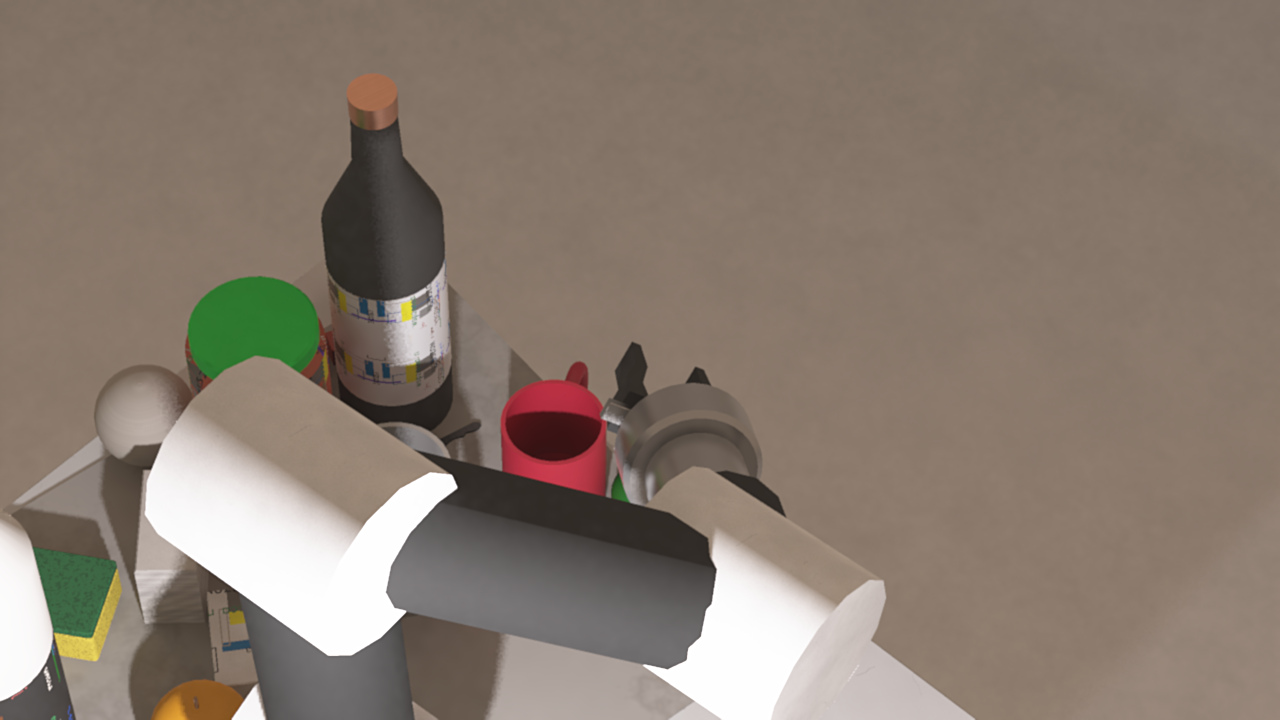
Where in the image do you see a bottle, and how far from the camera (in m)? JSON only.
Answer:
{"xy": [387, 272], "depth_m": 1.888}

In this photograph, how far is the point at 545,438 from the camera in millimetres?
2007

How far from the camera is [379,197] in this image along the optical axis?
1.859 meters

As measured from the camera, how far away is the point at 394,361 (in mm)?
1960

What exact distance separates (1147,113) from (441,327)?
1523 millimetres

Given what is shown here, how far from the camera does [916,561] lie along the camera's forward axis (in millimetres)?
2950

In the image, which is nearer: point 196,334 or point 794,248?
point 196,334

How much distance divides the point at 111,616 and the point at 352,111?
37.2cm

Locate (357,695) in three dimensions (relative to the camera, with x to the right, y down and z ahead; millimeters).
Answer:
(-148, 176, 1601)

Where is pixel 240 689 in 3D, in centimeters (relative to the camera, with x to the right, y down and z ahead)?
(-24.6, 20.3, 188.4)

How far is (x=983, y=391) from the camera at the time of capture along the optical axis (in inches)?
121.12

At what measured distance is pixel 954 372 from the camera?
309.0 centimetres

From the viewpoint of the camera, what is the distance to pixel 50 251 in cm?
316.9

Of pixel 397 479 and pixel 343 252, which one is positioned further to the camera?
pixel 343 252

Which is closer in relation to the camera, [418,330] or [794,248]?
[418,330]

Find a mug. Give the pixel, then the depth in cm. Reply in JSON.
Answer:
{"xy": [556, 433], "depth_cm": 200.3}

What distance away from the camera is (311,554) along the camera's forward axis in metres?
1.455

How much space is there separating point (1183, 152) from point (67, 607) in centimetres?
170.2

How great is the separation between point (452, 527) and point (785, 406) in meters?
1.575
